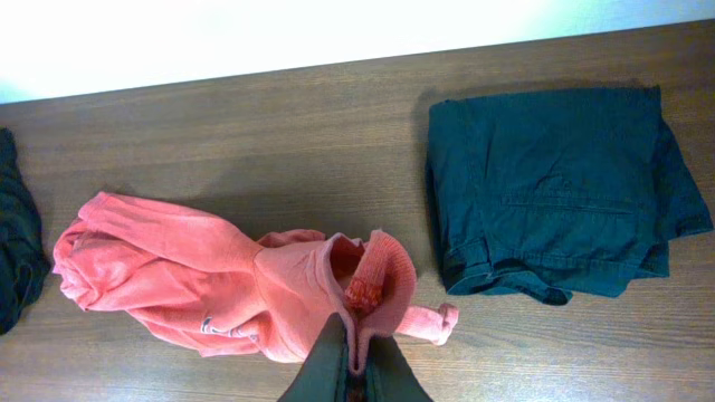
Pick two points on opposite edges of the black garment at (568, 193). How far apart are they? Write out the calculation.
Real size ≈ 24.9 cm
Edge pixels: (557, 91), (579, 291)
Size in pixels = √((579 − 557)² + (291 − 91)²) = 201 px
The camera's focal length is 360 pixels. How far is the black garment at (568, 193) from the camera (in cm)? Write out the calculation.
Depth = focal length × real size / size in pixels = 360 × 24.9 / 201 = 44.6 cm
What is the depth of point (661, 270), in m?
0.40
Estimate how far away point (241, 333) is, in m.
0.43
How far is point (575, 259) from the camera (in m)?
0.41
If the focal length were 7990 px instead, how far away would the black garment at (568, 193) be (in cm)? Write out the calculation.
Depth = focal length × real size / size in pixels = 7990 × 24.9 / 201 = 989.8 cm
